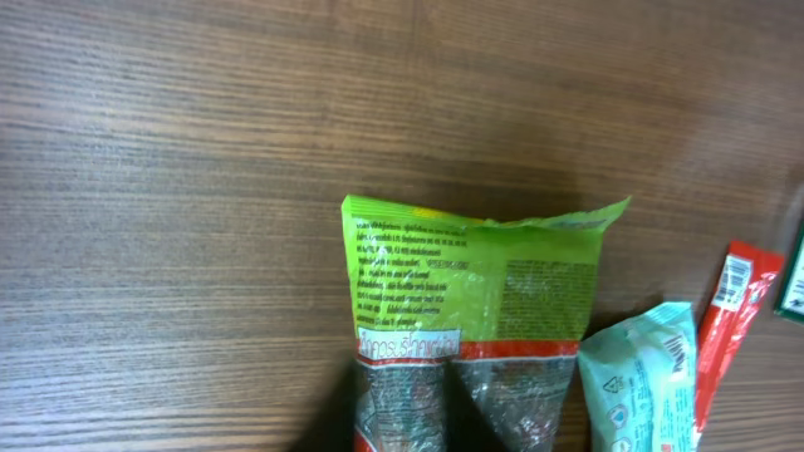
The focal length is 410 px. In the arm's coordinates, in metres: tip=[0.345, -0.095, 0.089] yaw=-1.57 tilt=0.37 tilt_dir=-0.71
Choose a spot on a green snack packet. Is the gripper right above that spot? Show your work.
Green snack packet: at (472, 288)
Spot straight below the gripper: (354, 276)
Offset right in the image ≈ 0.051 m
Offset up in the image ≈ -0.008 m
Image right, in the arm's axes = (cos(yaw), sin(yaw)) = (cos(-1.57), sin(-1.57)) = (0.001, -1.000)
Image up, in the arm's axes = (-sin(yaw), cos(yaw)) = (1.000, 0.001)
Move = offset right · image right + offset up · image up = 0.051 · (0.001, -1.000) + (-0.008) · (1.000, 0.001) = (-0.008, -0.051) m
Goal = tip + move = (0.345, -0.095) + (-0.008, -0.051) = (0.337, -0.146) m
Distance to move = √((-0.008)² + (-0.051)²) = 0.052 m
Lined up (within 0.02 m)? 0.052 ≥ 0.02, so no
